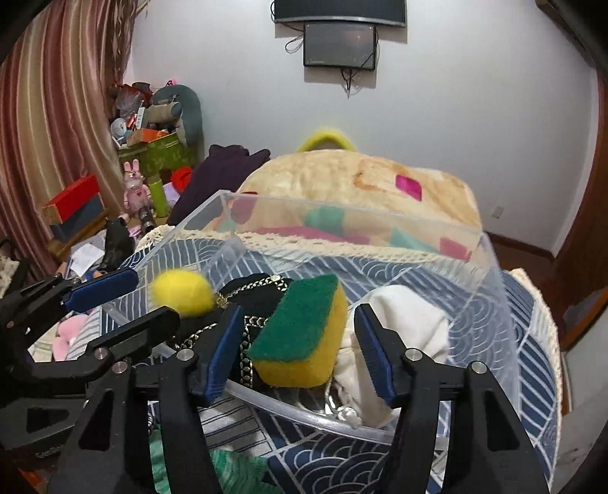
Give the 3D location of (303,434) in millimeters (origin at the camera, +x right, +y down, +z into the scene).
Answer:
(4, 121, 122)

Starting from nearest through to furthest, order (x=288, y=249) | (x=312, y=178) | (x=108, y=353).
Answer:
(x=108, y=353), (x=288, y=249), (x=312, y=178)

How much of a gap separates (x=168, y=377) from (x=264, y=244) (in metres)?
0.216

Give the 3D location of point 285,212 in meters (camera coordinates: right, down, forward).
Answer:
(-0.011, -0.039, 0.228)

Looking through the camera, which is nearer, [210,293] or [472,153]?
[210,293]

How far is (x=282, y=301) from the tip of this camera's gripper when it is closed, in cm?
1.4

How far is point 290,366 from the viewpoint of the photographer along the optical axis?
0.323 ft

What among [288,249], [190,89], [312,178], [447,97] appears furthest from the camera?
[190,89]

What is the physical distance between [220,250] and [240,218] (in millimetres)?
40

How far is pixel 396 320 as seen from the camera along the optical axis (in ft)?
0.399

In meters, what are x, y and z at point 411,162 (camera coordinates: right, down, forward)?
(0.719, -0.566, 1.267)

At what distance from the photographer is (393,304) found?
0.128m

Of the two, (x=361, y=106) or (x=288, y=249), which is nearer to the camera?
(x=288, y=249)

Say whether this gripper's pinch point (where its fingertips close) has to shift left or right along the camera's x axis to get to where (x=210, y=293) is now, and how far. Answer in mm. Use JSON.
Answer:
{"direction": "left", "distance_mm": 65}

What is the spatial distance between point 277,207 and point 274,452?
0.689 ft

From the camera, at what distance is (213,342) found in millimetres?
85

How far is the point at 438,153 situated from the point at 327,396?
60.05 inches

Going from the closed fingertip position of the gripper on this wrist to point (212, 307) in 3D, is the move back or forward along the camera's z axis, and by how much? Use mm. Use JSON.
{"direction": "forward", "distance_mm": 31}

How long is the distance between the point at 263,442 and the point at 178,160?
1660mm

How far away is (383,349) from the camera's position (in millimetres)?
79

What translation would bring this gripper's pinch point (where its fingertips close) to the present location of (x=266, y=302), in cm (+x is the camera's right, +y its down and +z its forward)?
(-2.3, -0.1, 3.7)

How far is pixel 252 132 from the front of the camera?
1.423 meters

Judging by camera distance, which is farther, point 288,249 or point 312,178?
point 312,178

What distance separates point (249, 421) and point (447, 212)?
0.660 m

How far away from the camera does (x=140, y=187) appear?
0.826 m

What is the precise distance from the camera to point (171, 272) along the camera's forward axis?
15.3 centimetres

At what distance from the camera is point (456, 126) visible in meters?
1.016
